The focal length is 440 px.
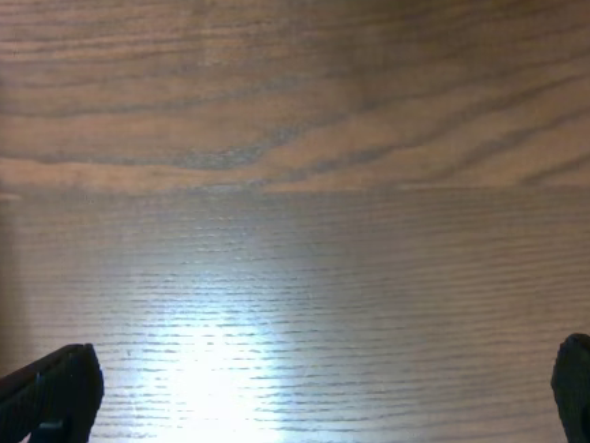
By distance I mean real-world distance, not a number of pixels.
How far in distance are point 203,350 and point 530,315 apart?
0.19 metres

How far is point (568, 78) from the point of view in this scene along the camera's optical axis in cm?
22.2

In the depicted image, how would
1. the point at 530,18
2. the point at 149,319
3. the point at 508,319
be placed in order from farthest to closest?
the point at 149,319
the point at 508,319
the point at 530,18

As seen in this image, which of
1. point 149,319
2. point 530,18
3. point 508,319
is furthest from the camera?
point 149,319

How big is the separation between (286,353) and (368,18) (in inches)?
7.49

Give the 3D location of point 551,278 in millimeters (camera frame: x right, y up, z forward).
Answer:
(140, -31, 236)

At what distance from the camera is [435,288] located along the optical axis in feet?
0.80

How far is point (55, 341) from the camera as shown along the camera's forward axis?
27.1 cm

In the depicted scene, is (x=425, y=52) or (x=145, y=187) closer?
(x=425, y=52)

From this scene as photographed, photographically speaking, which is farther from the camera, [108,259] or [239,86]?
[108,259]

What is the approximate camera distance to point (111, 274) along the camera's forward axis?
10.31 inches

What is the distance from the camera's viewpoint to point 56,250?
0.26 m

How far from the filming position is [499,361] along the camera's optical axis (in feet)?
0.80

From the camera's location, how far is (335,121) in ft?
0.78

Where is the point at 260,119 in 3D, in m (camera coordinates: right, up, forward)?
(-0.018, 0.056, 0.242)

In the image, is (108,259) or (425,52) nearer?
(425,52)

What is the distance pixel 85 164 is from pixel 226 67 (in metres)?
0.10

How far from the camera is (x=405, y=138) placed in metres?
0.23

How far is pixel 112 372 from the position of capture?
3.47 inches

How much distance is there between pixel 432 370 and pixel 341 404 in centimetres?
5.6

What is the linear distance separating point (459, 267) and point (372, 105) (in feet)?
0.33

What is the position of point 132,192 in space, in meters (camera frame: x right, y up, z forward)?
(-0.092, 0.016, 0.254)

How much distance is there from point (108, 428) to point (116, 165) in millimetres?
193
